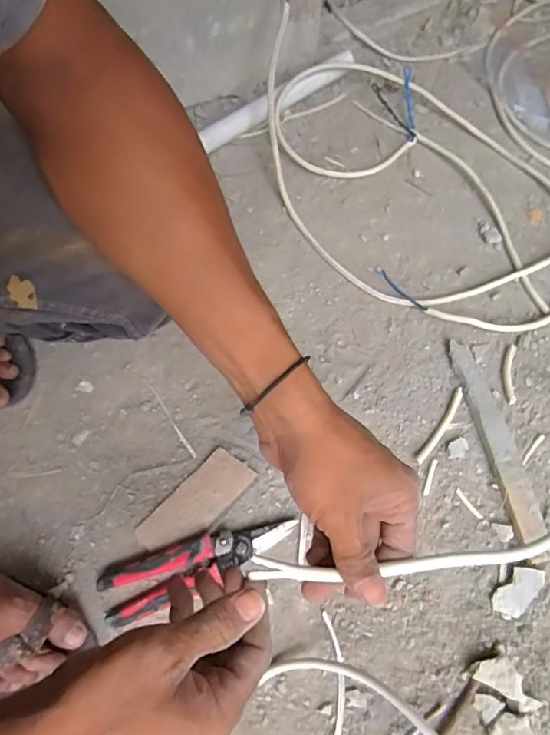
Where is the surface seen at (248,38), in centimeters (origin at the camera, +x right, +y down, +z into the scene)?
(-3.8, -47.1, 70.1)

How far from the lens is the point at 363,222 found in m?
0.700

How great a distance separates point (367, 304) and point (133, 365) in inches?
12.41

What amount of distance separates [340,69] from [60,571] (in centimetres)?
80.7

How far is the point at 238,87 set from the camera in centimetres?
75.4

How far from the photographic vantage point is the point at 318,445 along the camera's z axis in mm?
283

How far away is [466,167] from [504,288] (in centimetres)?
21.6

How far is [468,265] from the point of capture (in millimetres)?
670

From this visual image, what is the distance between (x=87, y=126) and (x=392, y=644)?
20.53 inches

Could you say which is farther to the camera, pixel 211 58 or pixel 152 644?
pixel 211 58

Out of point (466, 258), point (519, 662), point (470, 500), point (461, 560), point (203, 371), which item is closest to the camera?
point (461, 560)

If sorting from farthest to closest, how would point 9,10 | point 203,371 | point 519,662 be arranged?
1. point 203,371
2. point 519,662
3. point 9,10

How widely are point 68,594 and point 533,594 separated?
0.484 metres

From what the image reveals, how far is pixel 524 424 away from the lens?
0.582m

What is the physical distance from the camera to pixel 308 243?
2.239 feet

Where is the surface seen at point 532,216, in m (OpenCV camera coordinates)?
(0.379, -0.221, 0.711)

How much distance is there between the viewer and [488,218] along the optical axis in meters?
0.703

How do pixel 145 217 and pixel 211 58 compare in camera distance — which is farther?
pixel 211 58

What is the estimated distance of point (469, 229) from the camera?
0.701 m

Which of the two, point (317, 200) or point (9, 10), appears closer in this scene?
point (9, 10)

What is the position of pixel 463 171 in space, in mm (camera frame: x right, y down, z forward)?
(287, -297, 738)

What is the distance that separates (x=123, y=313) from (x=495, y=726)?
19.74 inches

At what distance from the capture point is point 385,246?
686 mm
